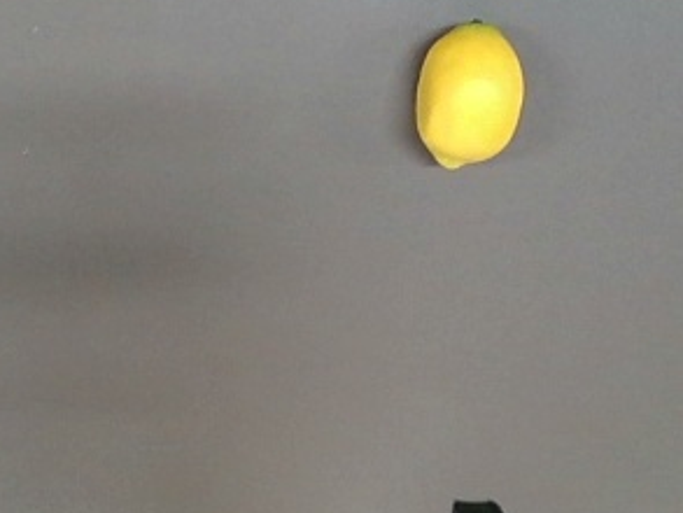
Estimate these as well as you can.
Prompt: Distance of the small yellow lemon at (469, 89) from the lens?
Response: About 20.9 inches

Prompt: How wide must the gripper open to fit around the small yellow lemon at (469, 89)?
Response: About 2.4 inches

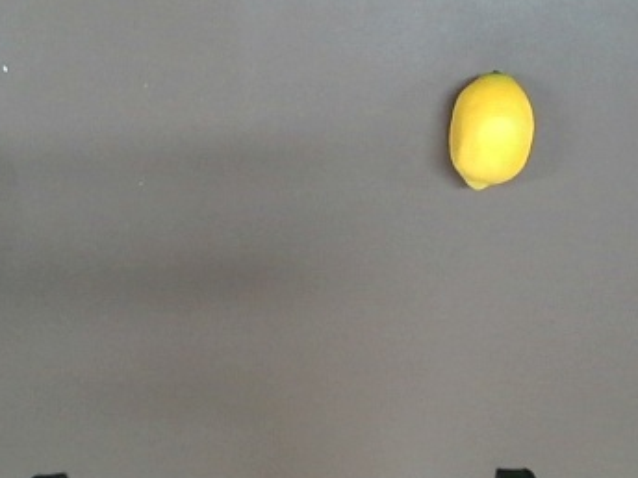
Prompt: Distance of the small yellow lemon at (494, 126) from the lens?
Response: About 20.9 inches

